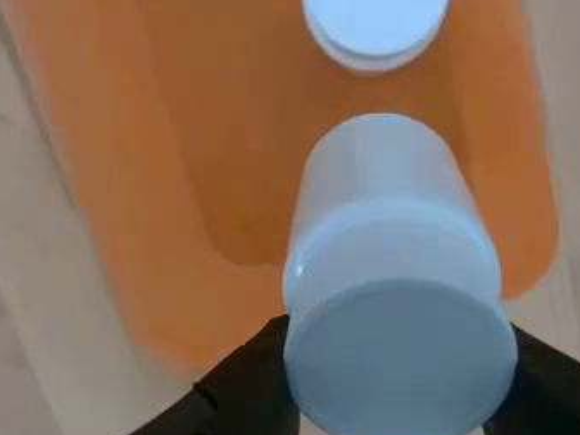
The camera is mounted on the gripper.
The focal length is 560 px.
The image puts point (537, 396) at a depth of 2.8 inches.
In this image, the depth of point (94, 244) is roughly 9.1 inches.
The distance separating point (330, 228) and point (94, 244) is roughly 6.6 inches.
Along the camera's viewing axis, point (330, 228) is 3.5 inches out.
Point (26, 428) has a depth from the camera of 10.1 inches.
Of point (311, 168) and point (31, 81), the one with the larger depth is point (31, 81).
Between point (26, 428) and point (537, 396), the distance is 9.8 inches.
